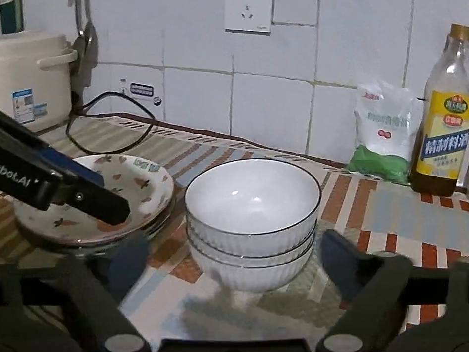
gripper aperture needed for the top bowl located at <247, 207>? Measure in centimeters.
11.5cm.

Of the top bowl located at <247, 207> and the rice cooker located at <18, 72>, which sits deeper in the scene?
The rice cooker.

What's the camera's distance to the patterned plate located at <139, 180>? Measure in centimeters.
48.5cm.

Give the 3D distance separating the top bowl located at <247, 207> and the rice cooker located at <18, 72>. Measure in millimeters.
538mm.

